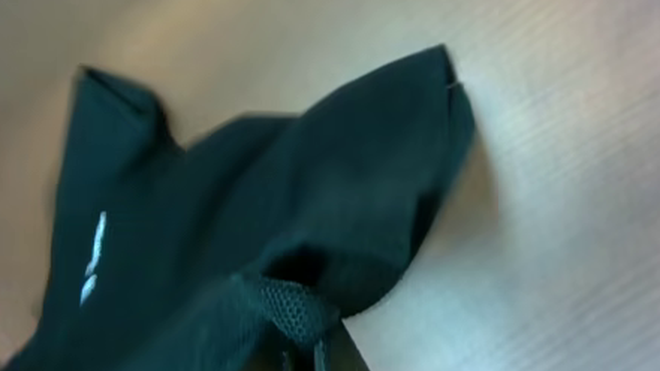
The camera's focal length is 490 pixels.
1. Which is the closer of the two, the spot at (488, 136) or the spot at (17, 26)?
the spot at (488, 136)
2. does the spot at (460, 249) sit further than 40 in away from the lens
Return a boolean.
false
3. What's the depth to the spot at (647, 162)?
about 16.1 in
